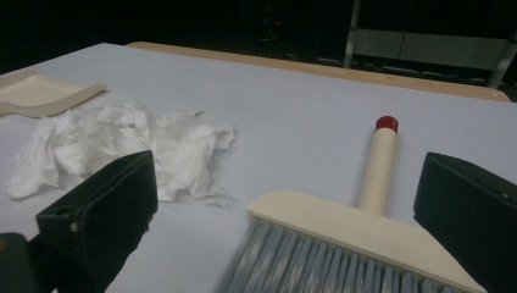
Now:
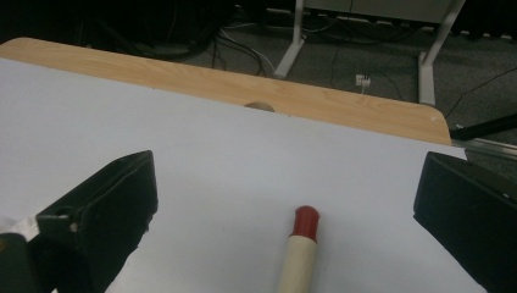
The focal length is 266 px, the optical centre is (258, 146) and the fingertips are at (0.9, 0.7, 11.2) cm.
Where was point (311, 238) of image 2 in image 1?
[394, 130]
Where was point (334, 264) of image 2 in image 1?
[414, 155]
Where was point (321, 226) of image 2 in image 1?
[399, 135]
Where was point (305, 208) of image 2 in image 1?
[385, 117]
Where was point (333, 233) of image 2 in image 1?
[410, 139]
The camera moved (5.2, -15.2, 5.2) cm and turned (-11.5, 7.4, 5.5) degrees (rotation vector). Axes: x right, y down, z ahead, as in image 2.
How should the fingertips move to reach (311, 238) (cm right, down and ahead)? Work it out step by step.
Same point in image 1: (394, 130)
Lens distortion: small
Corrected for the turn = (394, 130) rotated by (11.5, -7.4, -5.5) degrees = (353, 66)
Disparity in y = 66 - 238 = -172 px
Pixels from centre = 66 - 146 = -80 px
Depth = (focal length × move down - pixels from centre × move ahead) / disparity = (266 × (-15.2) - (-80) × 5.2) / (-172) = (-4043.2 - (-416)) / (-172) = -3627.2 / (-172) = 21.1 cm
Right of the camera = (x - centre x) × depth / focal length = (311 - 258) × 21.1 / 266 = 4.2 cm
Down from the camera = (y - centre y) × depth / focal length = (238 - 146) × 21.1 / 266 = 7.3 cm
From the fingertips = (right, down, depth) - fingertips = (4.2, 7.3, 21.1) - (0.9, 0.7, 11.2) = (3.3, 6.6, 9.9) cm
Would closing now pinch that exact spot? no
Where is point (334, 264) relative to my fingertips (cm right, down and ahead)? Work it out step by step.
Same point in image 1: (414, 155)
Lens distortion: small
Corrected for the turn = (414, 155) rotated by (11.5, -7.4, -5.5) degrees = (371, 90)
Disparity in y = 90 - 264 = -174 px
Pixels from centre = 90 - 146 = -56 px
Depth = (focal length × move down - pixels from centre × move ahead) / disparity = (266 × (-15.2) - (-56) × 5.2) / (-174) = (-4043.2 - (-291.2)) / (-174) = -3752 / (-174) = 21.6 cm
Right of the camera ≈ 6.3 cm
Down from the camera ≈ 9.7 cm
From the fingertips = (right, down, depth) - fingertips = (6.3, 9.7, 21.6) - (0.9, 0.7, 11.2) = (5.4, 9.0, 10.4) cm
Would closing now pinch that exact spot? no
